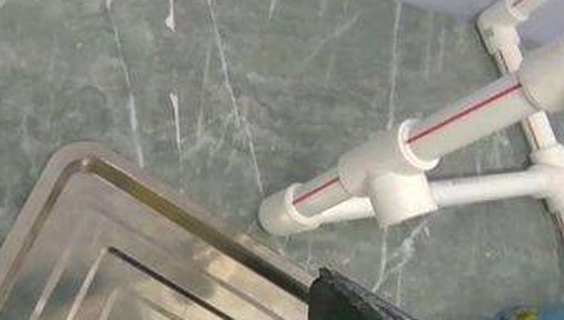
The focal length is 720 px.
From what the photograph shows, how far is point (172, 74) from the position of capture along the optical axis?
1.975 feet

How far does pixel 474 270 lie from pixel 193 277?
30.7 cm

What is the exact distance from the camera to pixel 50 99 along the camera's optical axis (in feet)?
1.727

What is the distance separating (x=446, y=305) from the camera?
0.688 m

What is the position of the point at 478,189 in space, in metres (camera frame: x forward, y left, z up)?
(0.734, -0.182, -0.029)

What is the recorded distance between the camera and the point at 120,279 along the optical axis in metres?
0.506

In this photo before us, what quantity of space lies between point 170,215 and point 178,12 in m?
0.189

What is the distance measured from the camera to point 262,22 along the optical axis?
0.682 meters

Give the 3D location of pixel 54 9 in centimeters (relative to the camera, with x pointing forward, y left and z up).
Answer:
(55.7, 18.1, 12.1)

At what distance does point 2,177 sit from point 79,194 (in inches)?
2.25

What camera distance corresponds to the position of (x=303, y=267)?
609mm

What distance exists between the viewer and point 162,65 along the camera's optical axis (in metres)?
0.599

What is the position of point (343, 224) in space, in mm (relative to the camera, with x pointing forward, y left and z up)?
(653, -51, -57)

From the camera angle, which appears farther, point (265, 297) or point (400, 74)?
point (400, 74)

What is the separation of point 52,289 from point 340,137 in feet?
1.037

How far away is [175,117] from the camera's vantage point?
1.928ft

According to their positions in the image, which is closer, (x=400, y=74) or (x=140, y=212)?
(x=140, y=212)

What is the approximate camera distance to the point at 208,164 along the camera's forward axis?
23.25 inches

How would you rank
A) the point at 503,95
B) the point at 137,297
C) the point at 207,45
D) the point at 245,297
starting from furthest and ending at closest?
the point at 207,45
the point at 245,297
the point at 137,297
the point at 503,95

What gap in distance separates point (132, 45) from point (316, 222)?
0.209 metres

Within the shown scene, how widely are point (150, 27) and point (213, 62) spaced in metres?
0.064

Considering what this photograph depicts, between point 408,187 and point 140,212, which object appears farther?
point 140,212

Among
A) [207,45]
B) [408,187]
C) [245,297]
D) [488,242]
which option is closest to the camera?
[408,187]
